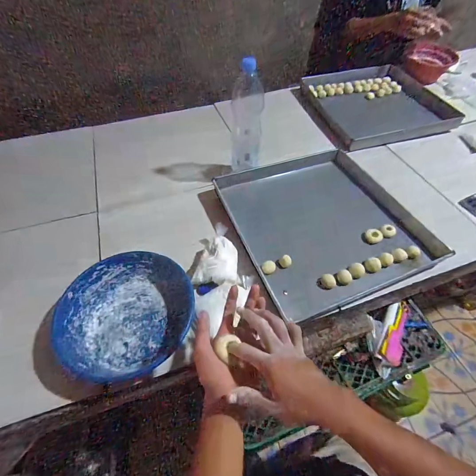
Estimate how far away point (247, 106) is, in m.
0.71
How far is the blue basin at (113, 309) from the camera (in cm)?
57.7
